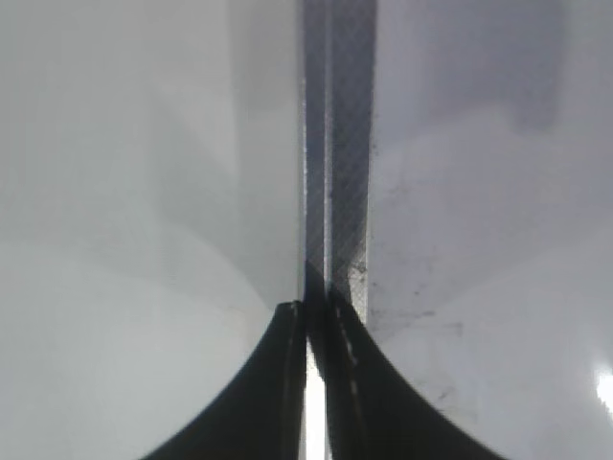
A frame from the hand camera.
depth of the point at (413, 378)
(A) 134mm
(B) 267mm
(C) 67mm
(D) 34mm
A

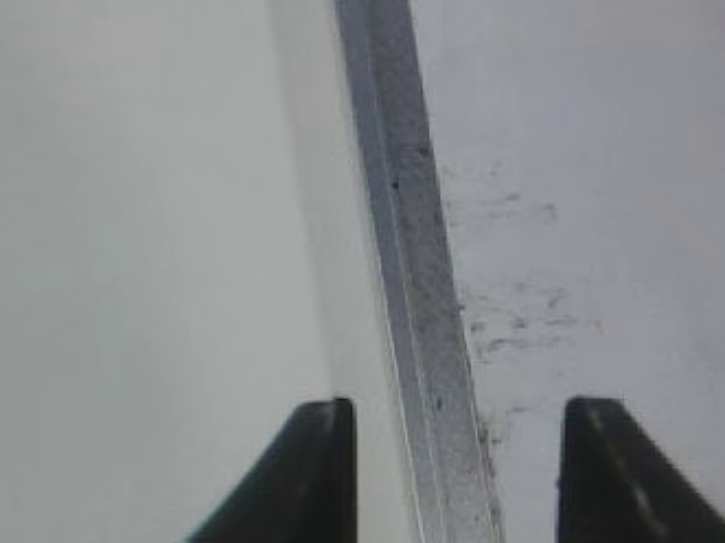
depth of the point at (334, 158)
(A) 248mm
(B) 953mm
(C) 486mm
A

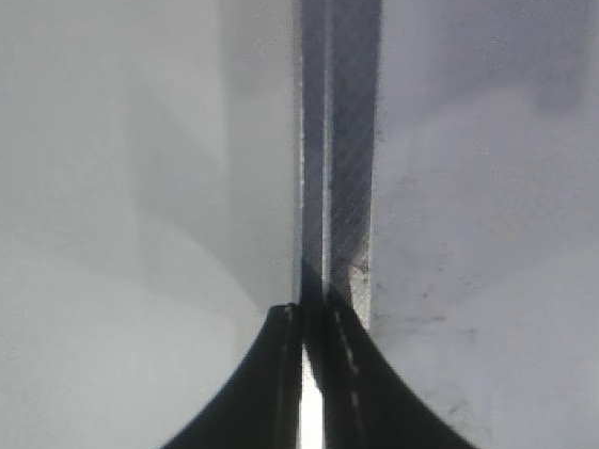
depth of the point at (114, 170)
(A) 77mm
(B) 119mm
B

